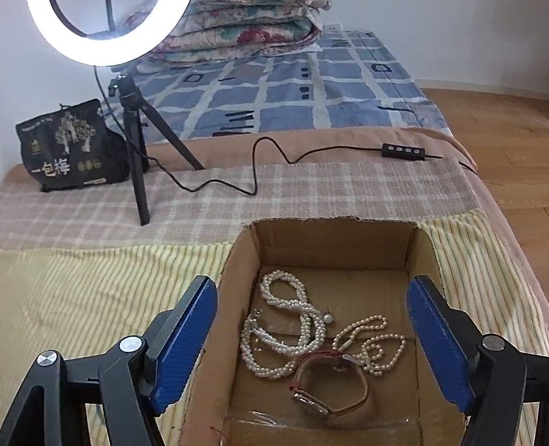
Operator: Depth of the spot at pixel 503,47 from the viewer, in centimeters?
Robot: 115 centimeters
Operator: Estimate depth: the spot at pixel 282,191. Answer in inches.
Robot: 17 inches
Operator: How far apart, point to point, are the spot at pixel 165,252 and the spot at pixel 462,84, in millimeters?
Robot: 1688 millimeters
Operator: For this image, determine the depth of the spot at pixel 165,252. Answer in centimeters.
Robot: 36 centimeters
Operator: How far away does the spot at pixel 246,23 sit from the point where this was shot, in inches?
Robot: 36 inches
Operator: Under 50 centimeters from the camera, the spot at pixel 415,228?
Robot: Yes
